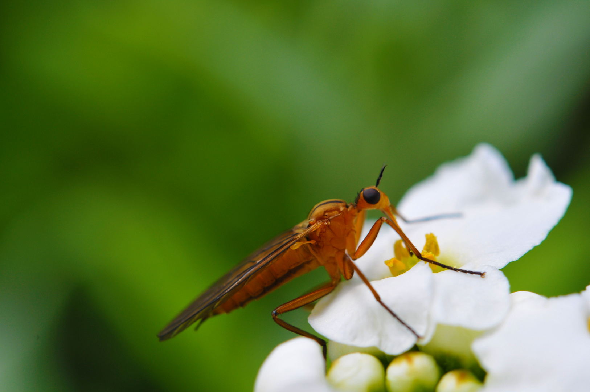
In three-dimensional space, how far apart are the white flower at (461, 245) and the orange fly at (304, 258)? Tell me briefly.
Approximately 0.3 inches.

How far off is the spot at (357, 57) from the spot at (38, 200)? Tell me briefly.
~0.7 inches

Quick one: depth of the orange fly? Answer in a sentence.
The depth is 1.2 inches.

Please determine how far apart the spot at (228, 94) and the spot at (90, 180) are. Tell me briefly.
Roughly 0.3 inches in a straight line.

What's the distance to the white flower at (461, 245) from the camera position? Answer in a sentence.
Its depth is about 1.0 inches.

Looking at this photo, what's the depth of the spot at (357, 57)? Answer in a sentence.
I'd say 1.6 inches.

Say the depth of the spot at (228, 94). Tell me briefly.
1.5 inches.

